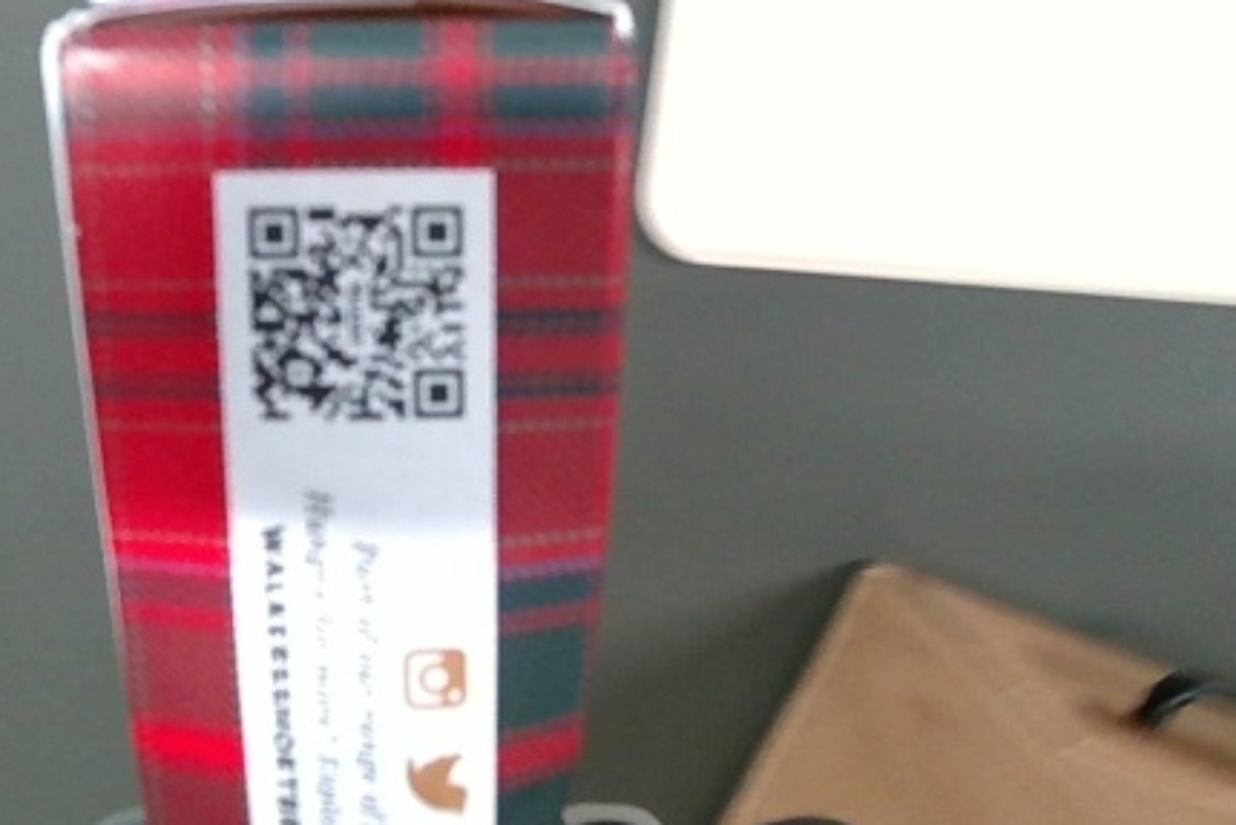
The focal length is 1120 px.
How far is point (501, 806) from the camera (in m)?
0.09
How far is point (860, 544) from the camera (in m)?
0.59
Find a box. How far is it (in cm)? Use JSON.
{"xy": [343, 432], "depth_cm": 8.0}
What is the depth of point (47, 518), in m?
0.55
